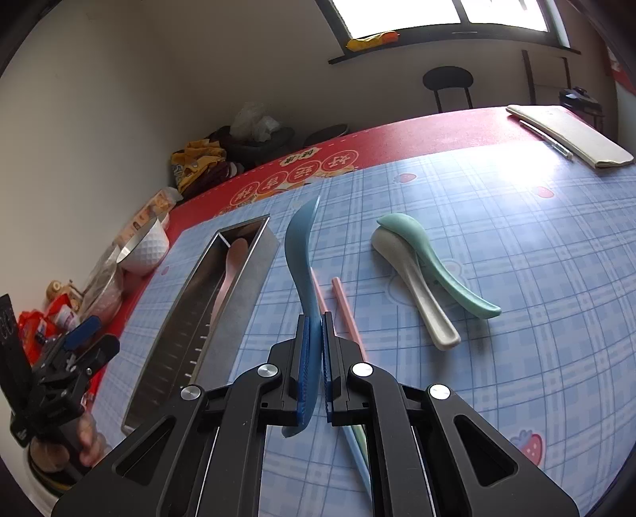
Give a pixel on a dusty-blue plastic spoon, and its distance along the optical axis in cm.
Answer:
[301, 254], 13.5 cm

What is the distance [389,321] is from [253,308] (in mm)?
138

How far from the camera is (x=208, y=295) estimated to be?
0.290m

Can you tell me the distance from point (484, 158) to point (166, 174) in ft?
3.785

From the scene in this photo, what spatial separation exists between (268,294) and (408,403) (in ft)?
0.667

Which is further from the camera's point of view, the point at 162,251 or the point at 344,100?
the point at 344,100

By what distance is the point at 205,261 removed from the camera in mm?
293

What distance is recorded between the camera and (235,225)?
30.6 centimetres

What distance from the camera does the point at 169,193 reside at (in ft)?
2.549

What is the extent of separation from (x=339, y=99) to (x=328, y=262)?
1.109 meters

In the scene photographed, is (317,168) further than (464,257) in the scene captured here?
Yes

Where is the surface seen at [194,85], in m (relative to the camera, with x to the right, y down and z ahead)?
(-0.684, -1.021, 1.002)

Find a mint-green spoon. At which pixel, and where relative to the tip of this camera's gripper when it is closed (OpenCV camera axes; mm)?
(433, 266), offset (90, -35, 44)

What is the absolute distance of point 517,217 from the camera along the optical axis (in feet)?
0.570

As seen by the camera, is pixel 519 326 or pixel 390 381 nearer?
pixel 390 381

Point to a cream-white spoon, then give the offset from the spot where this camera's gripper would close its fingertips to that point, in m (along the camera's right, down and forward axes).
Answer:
(417, 294), offset (0.077, -0.014, 0.042)

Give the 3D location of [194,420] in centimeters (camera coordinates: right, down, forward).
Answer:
(-3.3, 4.4, 5.3)

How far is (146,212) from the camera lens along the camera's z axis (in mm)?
694

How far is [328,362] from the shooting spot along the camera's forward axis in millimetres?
84

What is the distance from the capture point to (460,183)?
0.241 meters
